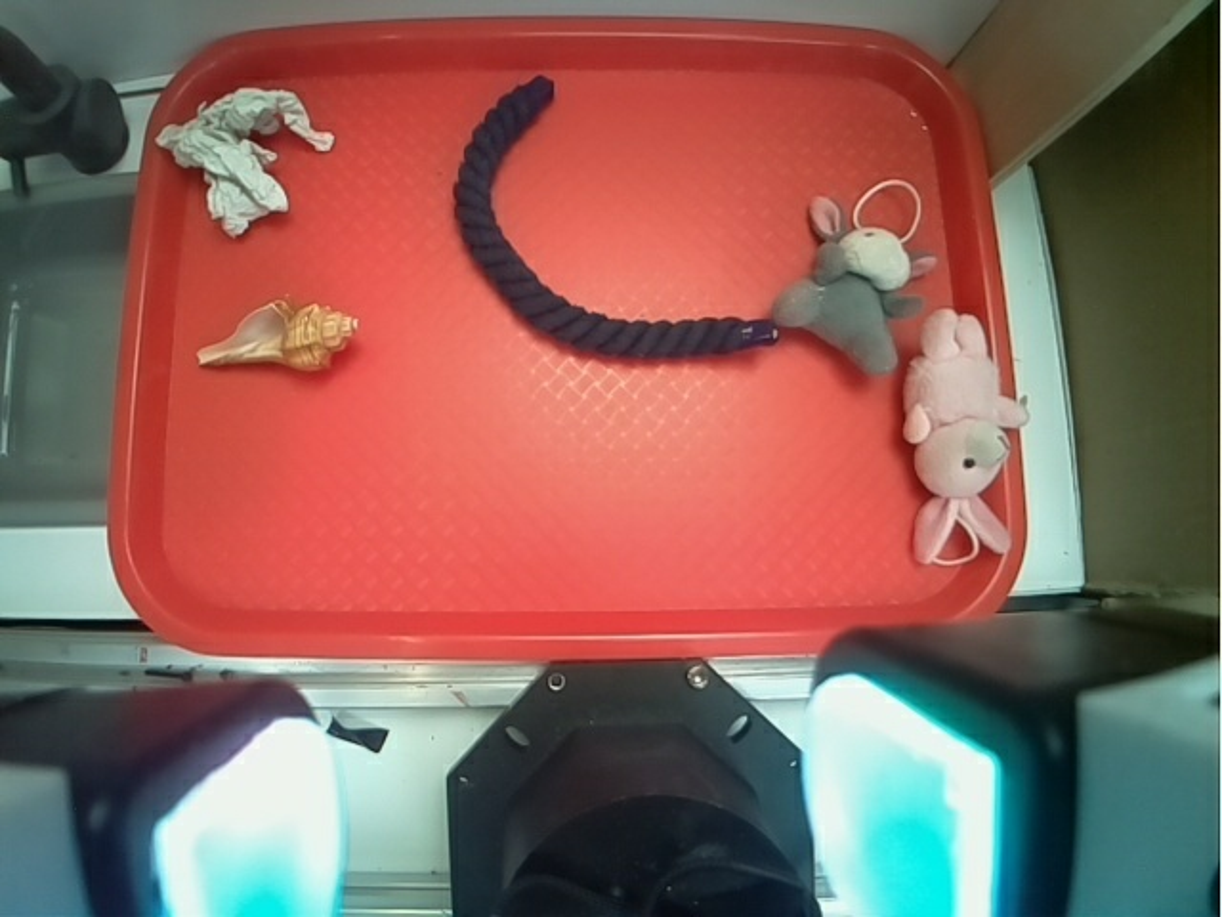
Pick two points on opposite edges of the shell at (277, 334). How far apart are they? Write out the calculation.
Physical size ≈ 2.8 cm
Edges: (276, 364), (280, 301)
Size in the image = √((280 - 276)² + (364 - 301)²) = 63 px
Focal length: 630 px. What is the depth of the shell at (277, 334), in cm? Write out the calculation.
Depth = focal length · physical size / size in the image = 630 · 2.8 / 63 = 28.0 cm
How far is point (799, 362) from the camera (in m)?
0.290
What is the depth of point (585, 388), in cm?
28.8
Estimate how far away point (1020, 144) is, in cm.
27.6
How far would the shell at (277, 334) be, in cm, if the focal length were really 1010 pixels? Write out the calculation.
Depth = focal length · physical size / size in the image = 1010 · 2.8 / 63 = 44.9 cm
